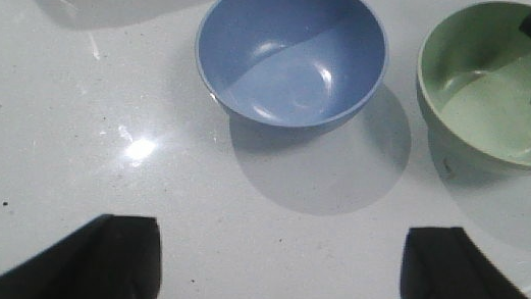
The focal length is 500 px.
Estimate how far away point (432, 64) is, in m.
0.365
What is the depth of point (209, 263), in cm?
33.0
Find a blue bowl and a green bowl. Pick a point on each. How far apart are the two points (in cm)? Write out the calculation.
Blue bowl: at (293, 50), depth ≈ 41.1 cm
Green bowl: at (513, 102), depth ≈ 38.3 cm
Offset in the image plane ≈ 17.3 cm
Depth offset = 41.1 - 38.3 = 2.8 cm
Straight-line distance = √(offset in the image plane² + depth offset²) = √(17.3² + 2.8²) = 17.5 cm
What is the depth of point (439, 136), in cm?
33.4
